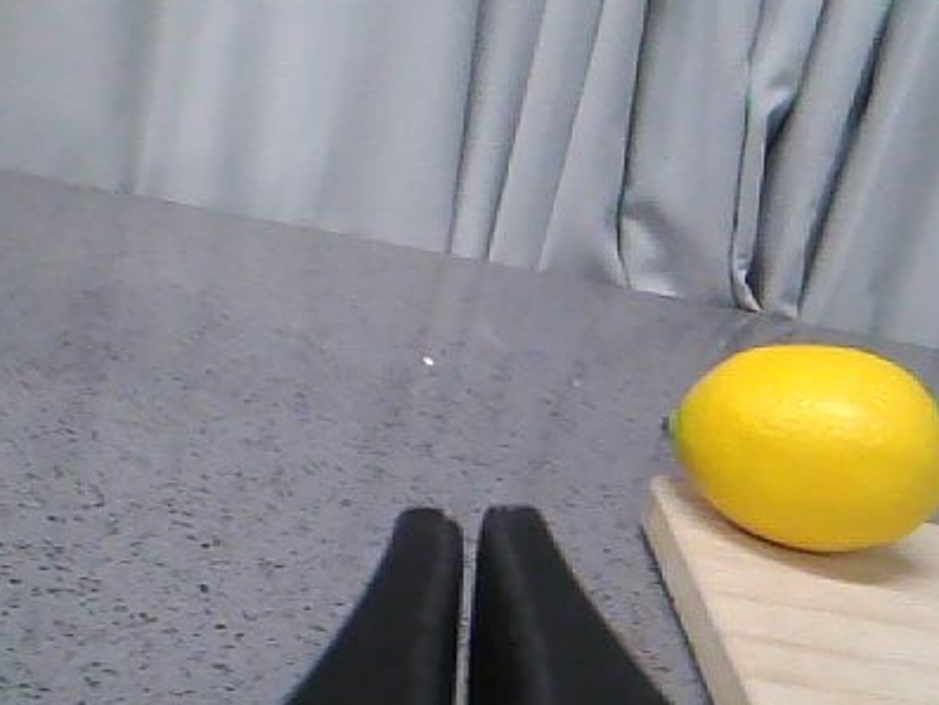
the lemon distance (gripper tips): 265 mm
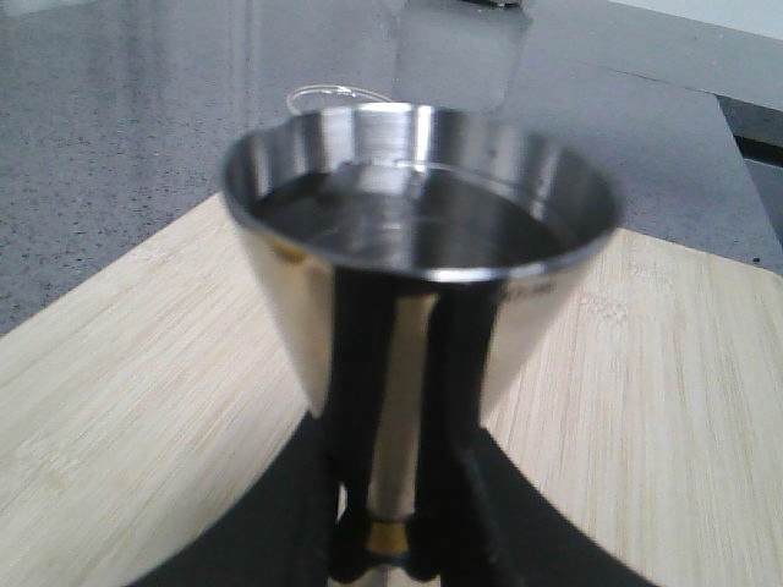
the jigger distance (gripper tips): 41 mm
